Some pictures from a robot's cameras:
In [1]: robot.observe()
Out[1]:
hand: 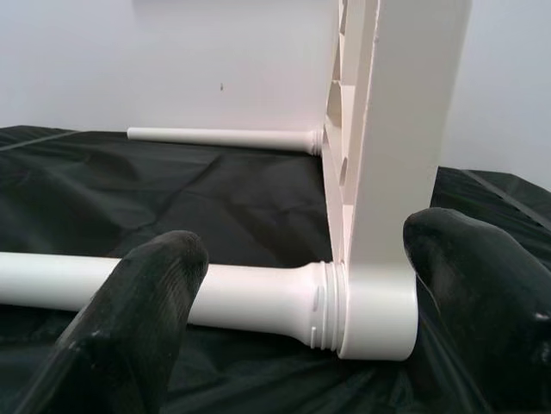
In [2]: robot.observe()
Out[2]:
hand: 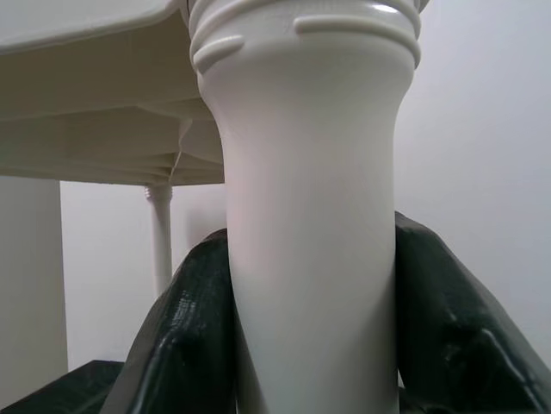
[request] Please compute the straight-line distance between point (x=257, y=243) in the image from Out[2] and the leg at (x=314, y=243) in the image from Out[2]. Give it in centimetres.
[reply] It comes to 1.1cm.
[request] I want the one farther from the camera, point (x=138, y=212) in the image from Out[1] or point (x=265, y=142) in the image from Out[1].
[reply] Looks like point (x=265, y=142) in the image from Out[1].
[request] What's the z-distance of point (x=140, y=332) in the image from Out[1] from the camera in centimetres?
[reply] About 6.0cm.
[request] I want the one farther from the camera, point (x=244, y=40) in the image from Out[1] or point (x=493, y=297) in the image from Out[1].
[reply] Point (x=244, y=40) in the image from Out[1] lies farther out.
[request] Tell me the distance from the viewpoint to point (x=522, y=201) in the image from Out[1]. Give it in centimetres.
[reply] Around 49.5cm.
